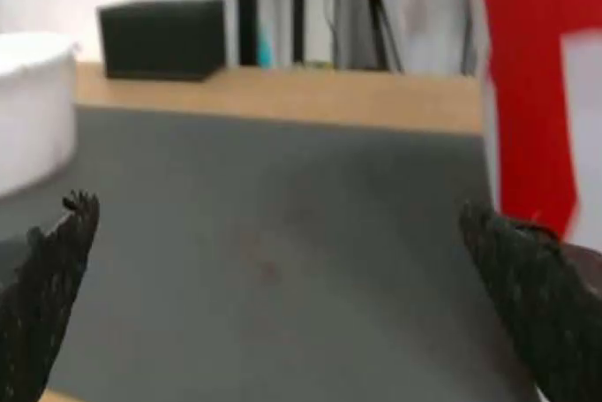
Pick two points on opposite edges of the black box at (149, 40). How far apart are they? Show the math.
Physical span ≈ 21.8 cm
Edge pixels: (102, 40), (224, 40)
Apparent span = 224 − 102 = 122 px
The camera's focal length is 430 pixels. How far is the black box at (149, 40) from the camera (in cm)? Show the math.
Distance = focal length × physical span ÷ apparent span = 430 × 21.8 ÷ 122 = 76.8 cm
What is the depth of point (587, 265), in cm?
8.7
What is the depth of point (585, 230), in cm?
16.5
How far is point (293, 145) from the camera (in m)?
0.495
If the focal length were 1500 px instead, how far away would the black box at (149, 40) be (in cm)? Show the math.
Distance = focal length × physical span ÷ apparent span = 1500 × 21.8 ÷ 122 = 268.0 cm
